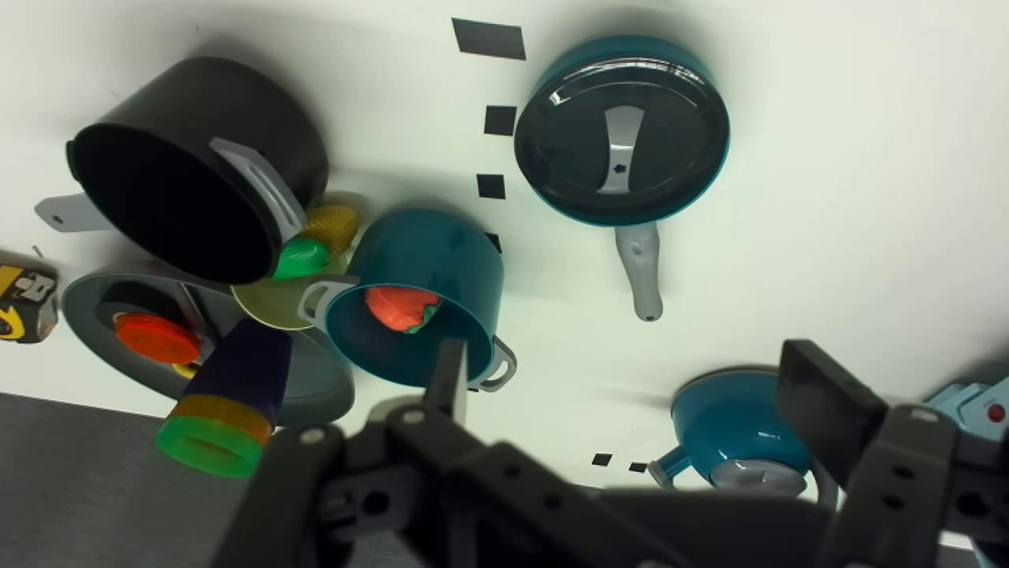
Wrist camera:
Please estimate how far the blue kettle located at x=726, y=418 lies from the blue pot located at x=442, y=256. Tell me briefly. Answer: Roughly 27.2 cm.
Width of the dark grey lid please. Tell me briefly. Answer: 11.3 cm
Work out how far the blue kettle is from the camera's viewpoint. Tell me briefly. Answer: 46.8 cm from the camera.
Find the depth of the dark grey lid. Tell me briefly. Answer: It's 33.0 cm away.
